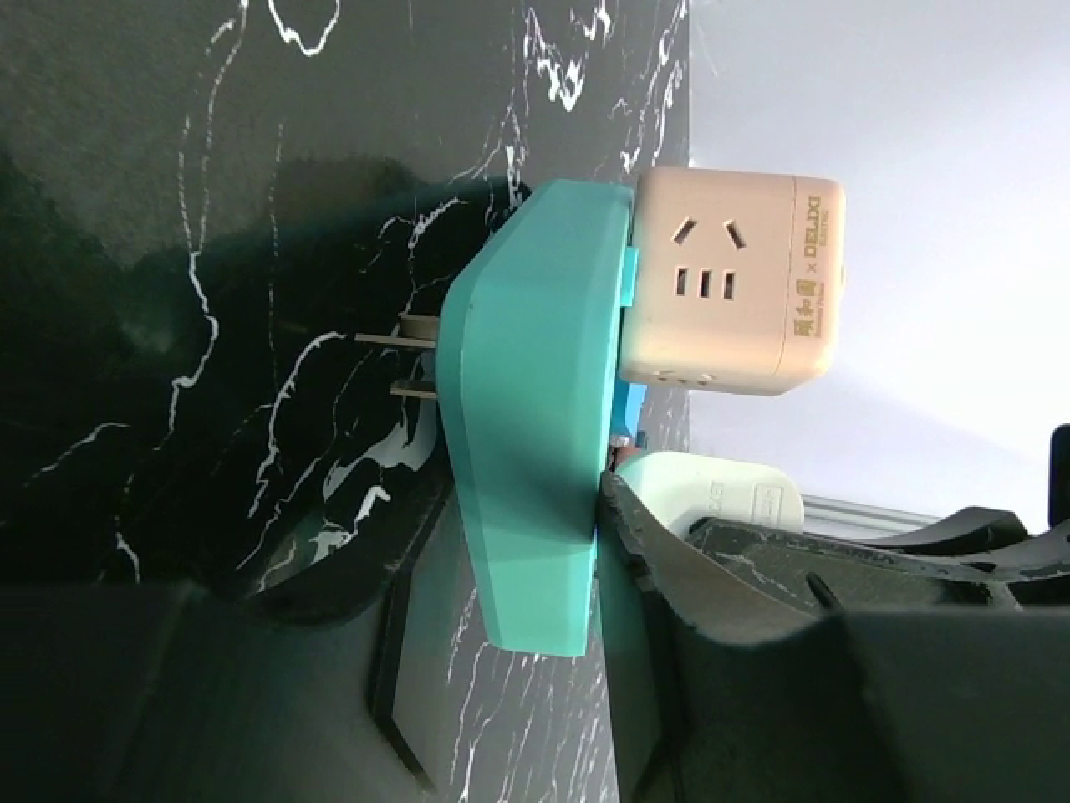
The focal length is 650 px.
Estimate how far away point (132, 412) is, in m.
0.089
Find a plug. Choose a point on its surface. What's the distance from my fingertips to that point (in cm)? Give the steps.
Where the fingertips would meet: at (529, 492), depth ≈ 14.9 cm
Plug: at (733, 313), depth ≈ 17.2 cm
Ahead = object depth - fingertip depth = 17.2 - 14.9 = 2.3 cm
Right of the fingertips ≈ 5.4 cm
Down from the fingertips ≈ -4.4 cm
Total distance = √(ahead² + right² + down²) = √(2.3² + 5.4² + (-4.4)²) = 7.3 cm
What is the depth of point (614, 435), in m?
0.398
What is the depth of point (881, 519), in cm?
99.6
